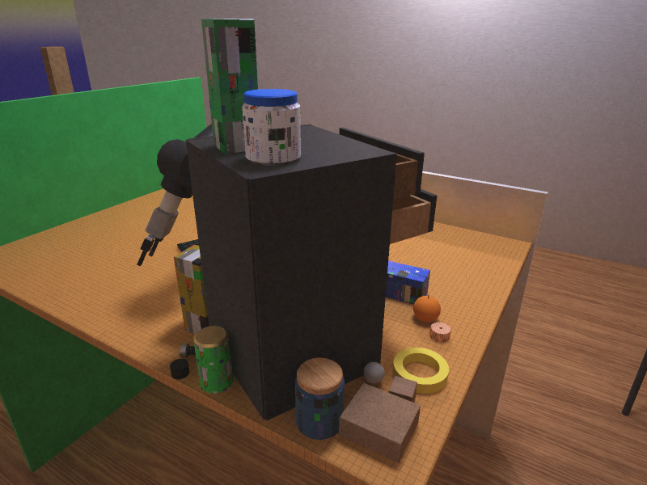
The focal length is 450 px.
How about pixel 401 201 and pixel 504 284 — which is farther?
pixel 504 284

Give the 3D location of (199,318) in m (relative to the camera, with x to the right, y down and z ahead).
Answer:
(-0.285, 0.175, 1.043)

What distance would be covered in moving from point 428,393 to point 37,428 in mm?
1613

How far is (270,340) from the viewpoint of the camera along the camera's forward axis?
0.77m

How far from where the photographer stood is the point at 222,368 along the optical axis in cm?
88.0

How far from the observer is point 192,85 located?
2.01m

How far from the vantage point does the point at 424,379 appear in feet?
2.98

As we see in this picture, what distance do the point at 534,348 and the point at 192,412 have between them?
1797 millimetres

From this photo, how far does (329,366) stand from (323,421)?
3.61 inches

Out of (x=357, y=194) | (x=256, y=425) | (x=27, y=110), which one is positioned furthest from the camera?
(x=27, y=110)

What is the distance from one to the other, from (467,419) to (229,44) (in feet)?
5.96

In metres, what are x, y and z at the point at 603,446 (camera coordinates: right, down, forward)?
(1.174, 0.856, 1.905)

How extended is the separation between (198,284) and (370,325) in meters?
0.39

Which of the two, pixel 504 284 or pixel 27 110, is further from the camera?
pixel 27 110

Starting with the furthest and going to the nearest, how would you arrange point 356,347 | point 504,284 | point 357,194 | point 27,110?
point 27,110
point 504,284
point 356,347
point 357,194

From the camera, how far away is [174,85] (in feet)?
6.32

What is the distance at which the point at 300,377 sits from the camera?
2.548 ft

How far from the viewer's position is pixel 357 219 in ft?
2.55

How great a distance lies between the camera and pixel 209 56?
2.375 ft

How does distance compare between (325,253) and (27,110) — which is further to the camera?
(27,110)

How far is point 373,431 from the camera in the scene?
2.515ft

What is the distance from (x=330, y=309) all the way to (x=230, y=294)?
185 millimetres

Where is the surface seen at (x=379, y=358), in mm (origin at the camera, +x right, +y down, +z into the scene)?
(119, 246, 962)
